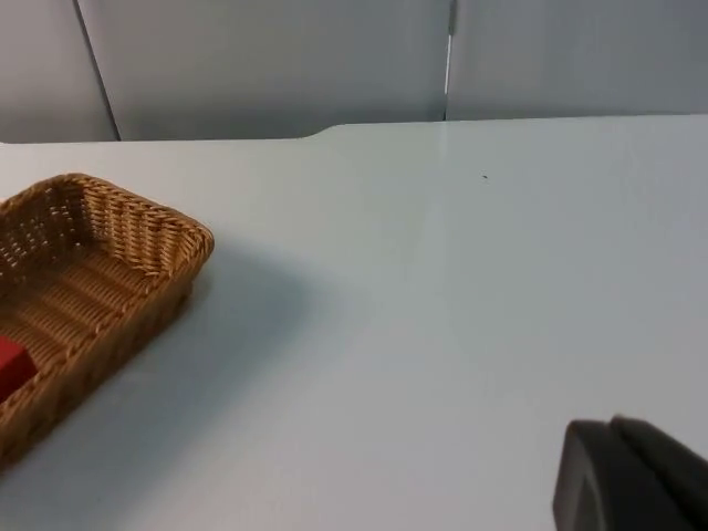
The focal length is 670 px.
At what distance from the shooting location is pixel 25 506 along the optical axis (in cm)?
44.9

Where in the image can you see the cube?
[12, 366]

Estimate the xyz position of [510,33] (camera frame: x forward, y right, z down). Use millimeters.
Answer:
(746, 173, -276)

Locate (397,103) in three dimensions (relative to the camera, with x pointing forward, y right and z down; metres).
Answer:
(0.807, 0.054, -0.217)

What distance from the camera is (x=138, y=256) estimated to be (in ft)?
1.954

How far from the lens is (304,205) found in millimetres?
675

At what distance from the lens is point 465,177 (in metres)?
0.701

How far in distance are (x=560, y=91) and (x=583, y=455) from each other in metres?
0.757

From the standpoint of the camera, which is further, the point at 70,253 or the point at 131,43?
the point at 131,43

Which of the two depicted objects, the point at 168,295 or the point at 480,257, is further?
the point at 480,257

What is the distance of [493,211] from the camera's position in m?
0.658

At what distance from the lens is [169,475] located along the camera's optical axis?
1.516 ft

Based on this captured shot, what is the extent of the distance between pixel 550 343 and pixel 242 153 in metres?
0.399

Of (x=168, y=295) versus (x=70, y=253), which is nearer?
(x=168, y=295)

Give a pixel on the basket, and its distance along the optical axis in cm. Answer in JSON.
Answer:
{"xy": [167, 249], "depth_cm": 57.0}

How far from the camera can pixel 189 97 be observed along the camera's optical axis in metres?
0.809

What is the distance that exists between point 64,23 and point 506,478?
0.662m

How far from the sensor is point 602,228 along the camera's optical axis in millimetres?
634

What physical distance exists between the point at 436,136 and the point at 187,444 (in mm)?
451
